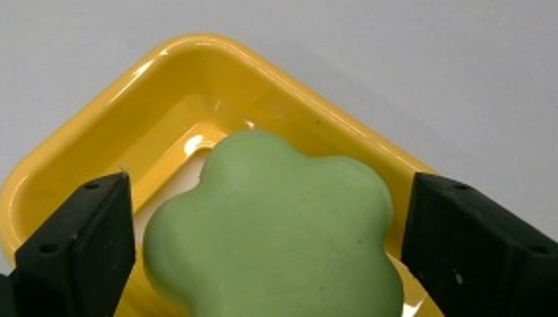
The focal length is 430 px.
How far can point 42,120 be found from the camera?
157 mm

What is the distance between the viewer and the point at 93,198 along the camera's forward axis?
0.260 ft

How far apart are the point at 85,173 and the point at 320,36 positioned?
116mm

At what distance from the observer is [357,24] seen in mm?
196

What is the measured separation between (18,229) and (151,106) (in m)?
0.06

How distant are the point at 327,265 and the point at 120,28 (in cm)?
14.2

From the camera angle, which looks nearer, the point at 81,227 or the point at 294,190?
the point at 81,227

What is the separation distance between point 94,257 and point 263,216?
42mm

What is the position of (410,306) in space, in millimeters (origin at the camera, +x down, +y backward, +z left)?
(45, -131, -39)

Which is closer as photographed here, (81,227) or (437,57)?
(81,227)

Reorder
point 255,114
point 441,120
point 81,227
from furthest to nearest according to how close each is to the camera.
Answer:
point 441,120, point 255,114, point 81,227

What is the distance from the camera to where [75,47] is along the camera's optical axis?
17.5 centimetres

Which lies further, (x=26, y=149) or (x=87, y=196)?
(x=26, y=149)

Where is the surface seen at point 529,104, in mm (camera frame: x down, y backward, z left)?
(-21, -185, -100)

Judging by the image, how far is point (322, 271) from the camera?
96 mm

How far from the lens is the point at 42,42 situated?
17.4 cm

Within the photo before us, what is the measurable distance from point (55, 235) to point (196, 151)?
0.08 meters

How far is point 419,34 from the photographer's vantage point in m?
0.20

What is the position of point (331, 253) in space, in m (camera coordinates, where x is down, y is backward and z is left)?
(0.022, -0.098, -0.012)

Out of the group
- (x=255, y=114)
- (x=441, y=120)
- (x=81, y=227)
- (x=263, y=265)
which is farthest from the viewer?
(x=441, y=120)

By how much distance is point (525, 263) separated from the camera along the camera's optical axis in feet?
0.22

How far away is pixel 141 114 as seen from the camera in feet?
0.44
